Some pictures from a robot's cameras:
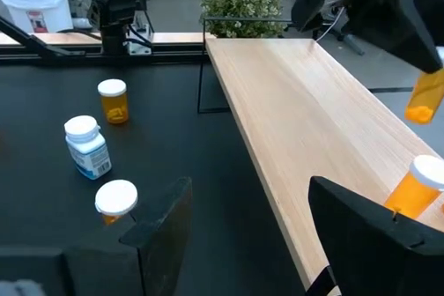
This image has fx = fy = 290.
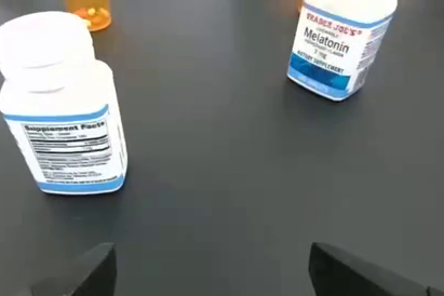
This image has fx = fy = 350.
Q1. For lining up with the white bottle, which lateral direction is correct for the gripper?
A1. left

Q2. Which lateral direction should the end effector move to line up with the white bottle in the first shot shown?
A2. left

